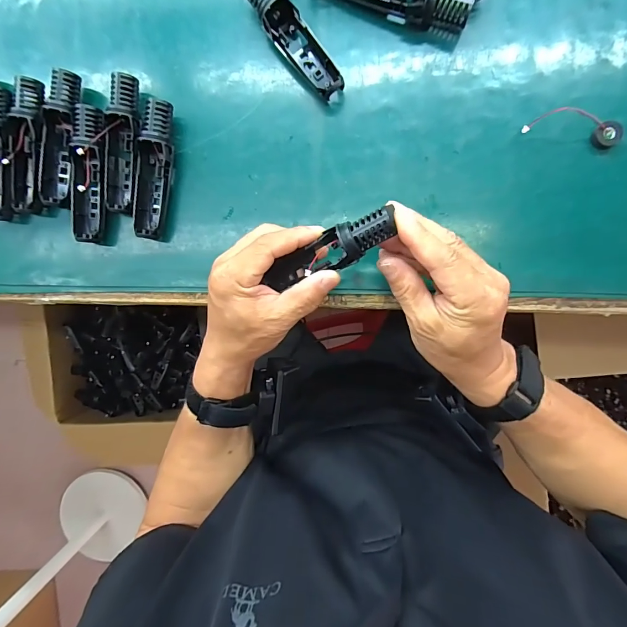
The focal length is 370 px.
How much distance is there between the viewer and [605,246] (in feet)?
1.03

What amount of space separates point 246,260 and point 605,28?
36.1 centimetres

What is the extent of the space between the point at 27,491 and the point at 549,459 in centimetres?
195.1

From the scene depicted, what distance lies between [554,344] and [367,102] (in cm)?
84.9

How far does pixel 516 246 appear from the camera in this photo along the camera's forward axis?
1.058 ft

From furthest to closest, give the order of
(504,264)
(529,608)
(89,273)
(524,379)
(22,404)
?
(22,404) → (89,273) → (504,264) → (524,379) → (529,608)

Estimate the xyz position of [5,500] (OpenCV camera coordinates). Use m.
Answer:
(-1.224, 0.737, 1.506)

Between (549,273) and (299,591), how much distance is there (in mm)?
304

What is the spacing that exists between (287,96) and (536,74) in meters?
0.22

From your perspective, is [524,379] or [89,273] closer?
[524,379]

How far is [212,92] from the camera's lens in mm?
339

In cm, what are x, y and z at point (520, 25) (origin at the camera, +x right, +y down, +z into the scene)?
(18.0, -25.2, 30.9)

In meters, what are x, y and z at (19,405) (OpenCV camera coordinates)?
(-1.232, 0.380, 1.568)

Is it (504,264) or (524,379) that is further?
(504,264)

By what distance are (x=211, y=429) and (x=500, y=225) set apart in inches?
12.38

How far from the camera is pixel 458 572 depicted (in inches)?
8.80

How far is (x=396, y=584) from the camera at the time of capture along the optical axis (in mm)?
211

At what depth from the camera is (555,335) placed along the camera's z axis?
35.94 inches

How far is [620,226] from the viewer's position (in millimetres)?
313

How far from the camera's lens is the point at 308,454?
0.35 metres

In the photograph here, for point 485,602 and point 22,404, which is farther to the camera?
point 22,404

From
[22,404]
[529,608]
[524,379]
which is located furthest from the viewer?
[22,404]

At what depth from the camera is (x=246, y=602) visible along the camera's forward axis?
0.728ft
